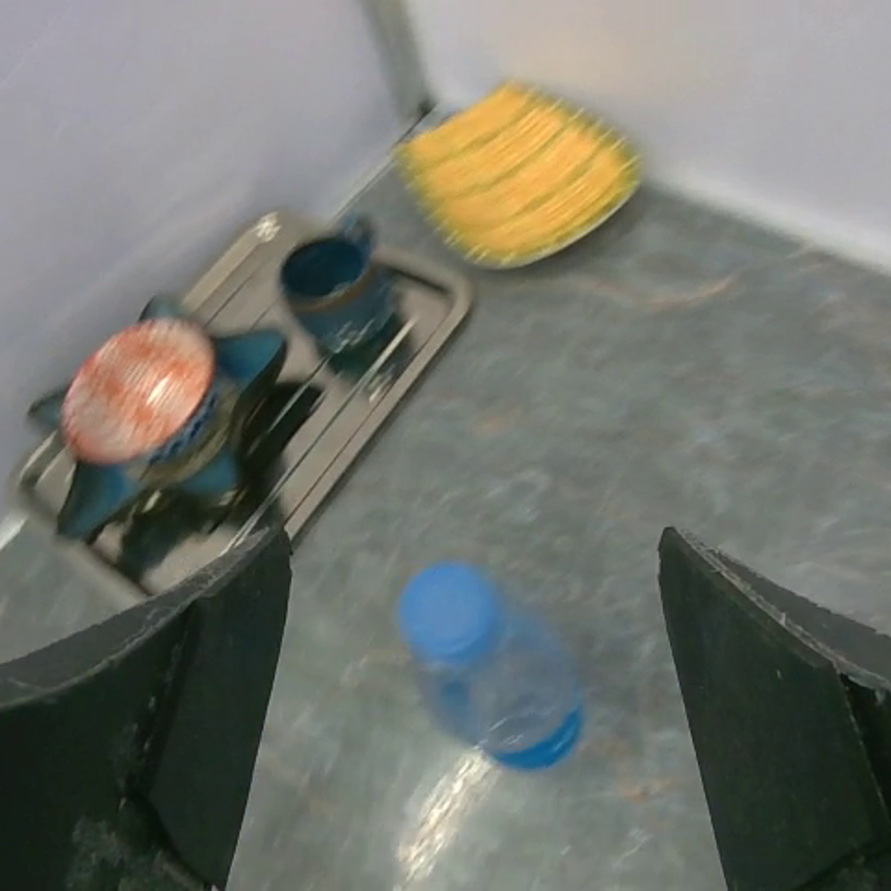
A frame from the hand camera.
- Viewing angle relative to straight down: 32 degrees
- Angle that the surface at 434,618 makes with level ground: 3 degrees
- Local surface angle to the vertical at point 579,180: 70 degrees
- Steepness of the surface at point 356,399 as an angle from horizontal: 3 degrees
